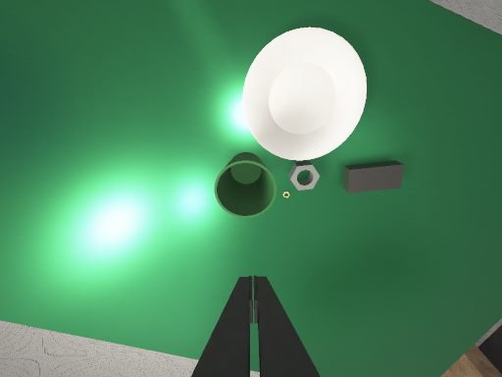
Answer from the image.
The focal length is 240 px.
### Checking alignment with the nut seen at (306, 182): does the arm go left or right?
a. right
b. left
a. right

### Robot, is the plate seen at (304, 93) under 0.1 m from your finger tips?
a. Yes
b. No
b. No

### Advance the TCP 0.1 m along its approach direction: would it remain short of the cup?
a. Yes
b. No
a. Yes

### Which way is the cup from the fingertips, left or right, and how far (m)?
left: 0.008 m

### Should the TCP slide left or right to align with the block?
a. right
b. left
a. right

### Aligning with the surface at (283, 144). Lateral correction? Vertical correction?
a. left: 0.048 m, down: 0.033 m
b. left: 0.048 m, up: 0.033 m
c. right: 0.048 m, down: 0.033 m
d. right: 0.048 m, up: 0.033 m
d. right: 0.048 m, up: 0.033 m

### To grab the surface at (48, 155), do I steer left or right?
a. right
b. left
b. left

### What is the Euclidean distance from the gripper fingertips to the surface at (409, 18)?
a. 0.367 m
b. 0.680 m
a. 0.367 m

